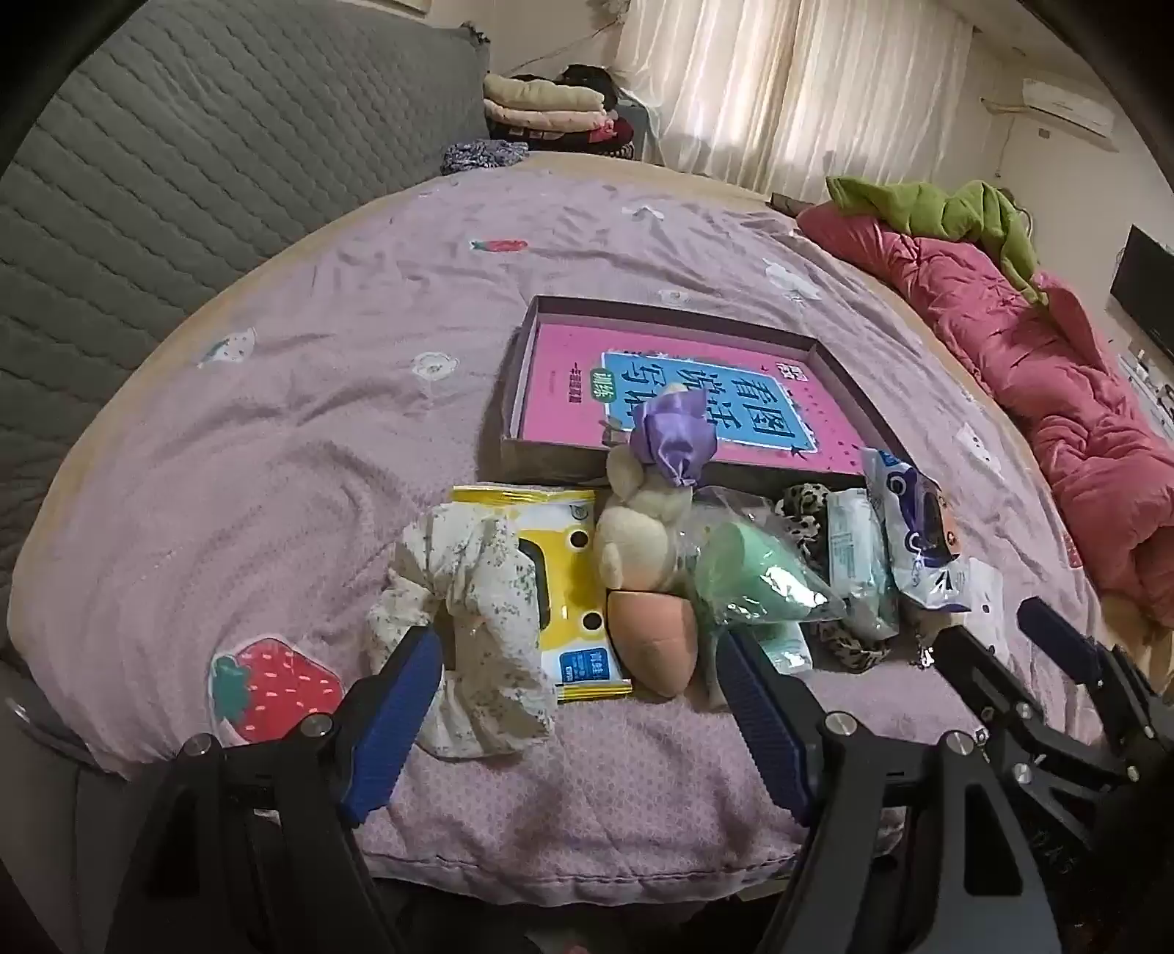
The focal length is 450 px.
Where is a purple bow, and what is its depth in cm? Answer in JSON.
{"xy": [674, 435], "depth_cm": 20.2}
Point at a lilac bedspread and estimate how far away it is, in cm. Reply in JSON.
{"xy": [246, 505], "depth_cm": 21.3}
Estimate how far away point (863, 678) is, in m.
0.20
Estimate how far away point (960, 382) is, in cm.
54.0
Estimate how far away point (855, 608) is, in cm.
19.2
